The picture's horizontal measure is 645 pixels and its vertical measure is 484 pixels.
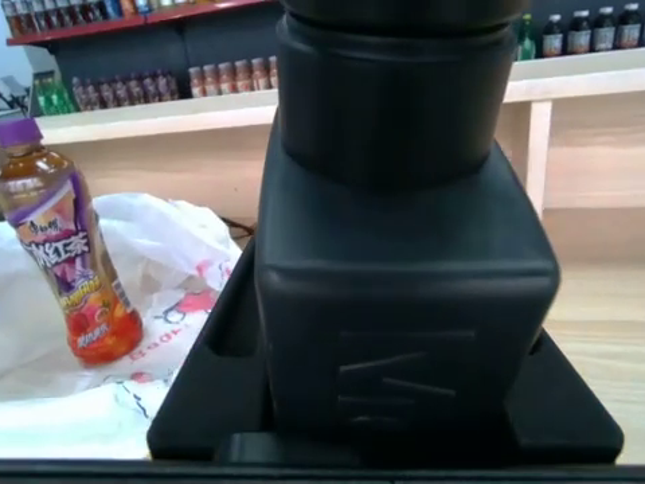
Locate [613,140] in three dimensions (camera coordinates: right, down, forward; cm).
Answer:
(31.8, -11.1, 47.1)

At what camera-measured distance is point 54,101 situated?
2.15 m

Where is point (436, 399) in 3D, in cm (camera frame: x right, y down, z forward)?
(1.7, 2.4, 6.5)

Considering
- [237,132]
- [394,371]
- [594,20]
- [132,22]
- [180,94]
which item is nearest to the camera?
[394,371]

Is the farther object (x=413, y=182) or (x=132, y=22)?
(x=132, y=22)

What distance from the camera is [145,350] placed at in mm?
417

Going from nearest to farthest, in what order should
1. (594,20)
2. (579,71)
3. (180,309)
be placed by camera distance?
1. (579,71)
2. (180,309)
3. (594,20)

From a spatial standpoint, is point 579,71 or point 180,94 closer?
point 579,71

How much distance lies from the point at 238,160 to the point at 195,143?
0.07 meters

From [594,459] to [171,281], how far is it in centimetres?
48.6

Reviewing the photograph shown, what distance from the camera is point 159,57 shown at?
6.975ft

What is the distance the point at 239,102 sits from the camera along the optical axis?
507 mm

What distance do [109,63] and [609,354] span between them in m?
2.47

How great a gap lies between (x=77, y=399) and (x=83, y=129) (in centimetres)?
34.7

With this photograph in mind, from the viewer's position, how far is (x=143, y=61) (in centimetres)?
215.3

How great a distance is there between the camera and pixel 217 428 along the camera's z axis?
6.7cm

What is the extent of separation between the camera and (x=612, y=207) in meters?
0.51

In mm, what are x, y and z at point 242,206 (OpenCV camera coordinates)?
(-119, -53, 659)

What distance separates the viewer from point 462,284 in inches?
2.06

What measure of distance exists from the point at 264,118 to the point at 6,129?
0.748ft

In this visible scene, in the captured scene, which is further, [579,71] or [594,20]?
[594,20]

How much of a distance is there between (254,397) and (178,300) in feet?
1.44

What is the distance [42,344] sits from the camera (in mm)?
435
